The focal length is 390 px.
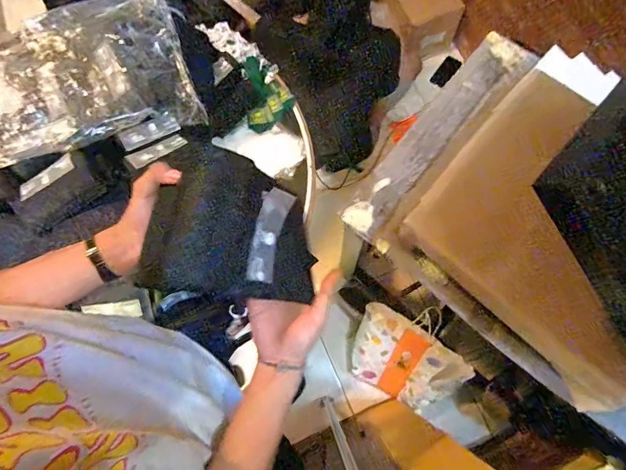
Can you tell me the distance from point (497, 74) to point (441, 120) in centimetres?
16.0

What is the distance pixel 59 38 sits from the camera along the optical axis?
767 mm

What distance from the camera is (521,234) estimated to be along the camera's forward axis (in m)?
0.64

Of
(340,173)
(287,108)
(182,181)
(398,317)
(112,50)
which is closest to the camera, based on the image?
(182,181)

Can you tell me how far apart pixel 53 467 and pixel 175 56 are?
74.1 centimetres

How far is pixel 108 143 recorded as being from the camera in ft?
2.28

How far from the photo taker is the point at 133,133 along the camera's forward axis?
0.76 metres

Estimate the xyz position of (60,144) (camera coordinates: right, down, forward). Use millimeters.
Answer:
(-427, -153, 659)

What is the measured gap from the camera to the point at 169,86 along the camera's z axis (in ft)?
2.53

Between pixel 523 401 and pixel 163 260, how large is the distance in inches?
44.87

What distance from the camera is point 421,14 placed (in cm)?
159.6

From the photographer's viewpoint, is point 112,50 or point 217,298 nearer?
point 217,298

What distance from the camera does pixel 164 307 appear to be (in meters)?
0.40

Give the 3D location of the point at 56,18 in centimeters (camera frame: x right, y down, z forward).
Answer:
(-49.8, -41.9, 75.6)

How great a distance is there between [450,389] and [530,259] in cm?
74.2

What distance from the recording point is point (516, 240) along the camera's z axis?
2.115 ft

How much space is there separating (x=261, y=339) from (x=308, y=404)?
990 millimetres

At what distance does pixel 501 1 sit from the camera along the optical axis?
1.47 meters

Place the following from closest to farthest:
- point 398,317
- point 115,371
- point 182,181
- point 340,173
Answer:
point 115,371, point 182,181, point 398,317, point 340,173

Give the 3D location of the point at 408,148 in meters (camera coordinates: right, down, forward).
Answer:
(0.188, -0.171, 0.769)

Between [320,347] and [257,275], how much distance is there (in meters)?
1.04

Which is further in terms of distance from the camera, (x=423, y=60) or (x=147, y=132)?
(x=423, y=60)
